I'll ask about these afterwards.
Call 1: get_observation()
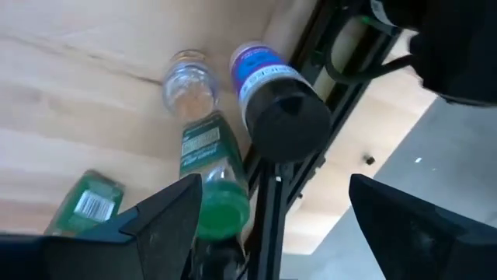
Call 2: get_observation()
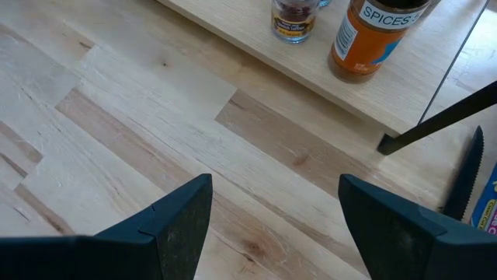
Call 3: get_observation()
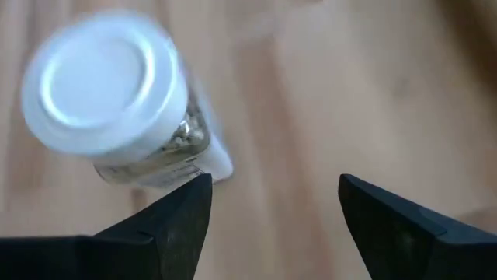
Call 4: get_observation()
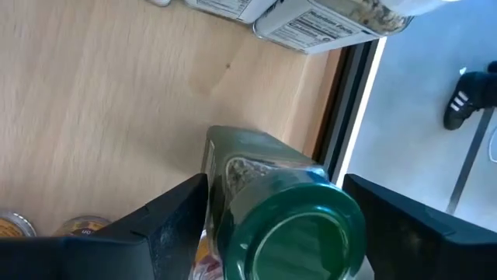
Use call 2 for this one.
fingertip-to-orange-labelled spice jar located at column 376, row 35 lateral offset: right by 7.0cm
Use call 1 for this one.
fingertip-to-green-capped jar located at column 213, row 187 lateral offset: left by 3.9cm
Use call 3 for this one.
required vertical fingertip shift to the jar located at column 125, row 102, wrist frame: up by 4.2cm
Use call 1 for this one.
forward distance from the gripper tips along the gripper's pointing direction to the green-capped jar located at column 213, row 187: 6.0cm
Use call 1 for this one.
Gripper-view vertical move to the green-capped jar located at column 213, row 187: down
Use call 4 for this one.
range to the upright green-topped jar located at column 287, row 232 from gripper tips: 4.2cm
